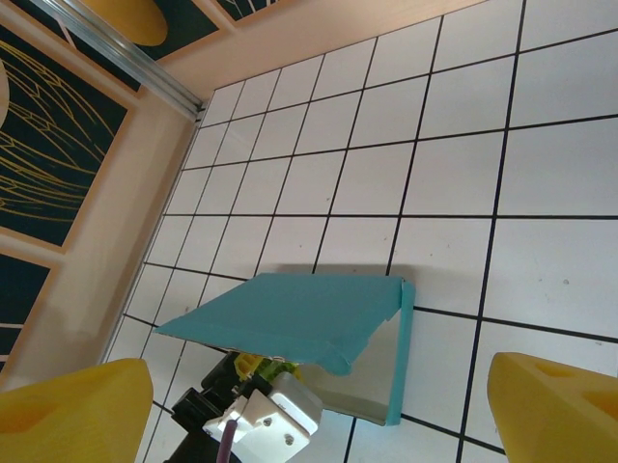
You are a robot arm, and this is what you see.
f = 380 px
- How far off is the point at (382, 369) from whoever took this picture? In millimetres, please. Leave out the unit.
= 374
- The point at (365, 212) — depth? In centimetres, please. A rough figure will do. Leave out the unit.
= 46
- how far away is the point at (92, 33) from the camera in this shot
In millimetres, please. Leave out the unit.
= 712
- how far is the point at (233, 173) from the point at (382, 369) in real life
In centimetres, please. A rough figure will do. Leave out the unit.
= 43
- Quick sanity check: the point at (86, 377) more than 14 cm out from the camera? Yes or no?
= no
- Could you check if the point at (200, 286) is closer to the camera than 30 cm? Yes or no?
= no
